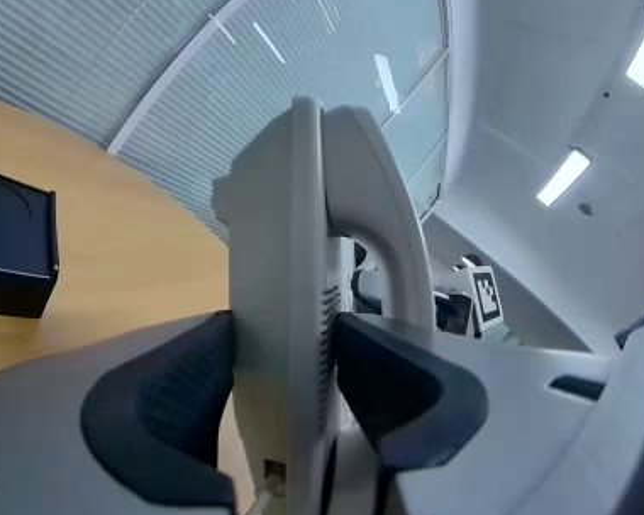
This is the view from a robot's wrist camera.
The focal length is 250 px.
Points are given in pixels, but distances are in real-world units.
what is distance between pixel <504, 109> and pixel <497, 261>
about 2.39 meters
what is distance between pixel <490, 205> and pixel <122, 166>
about 4.46 meters
what is distance between pixel <480, 319> and pixel <382, 31>
about 1.22 meters
Which is the far one, pixel <480, 319> or pixel <504, 109>?
pixel <504, 109>
Which one is closer to the lens, pixel <500, 27> or pixel <122, 166>, in this image?
pixel <122, 166>
What depth would a depth sensor at the camera report for pixel <382, 31>?
about 0.86 meters
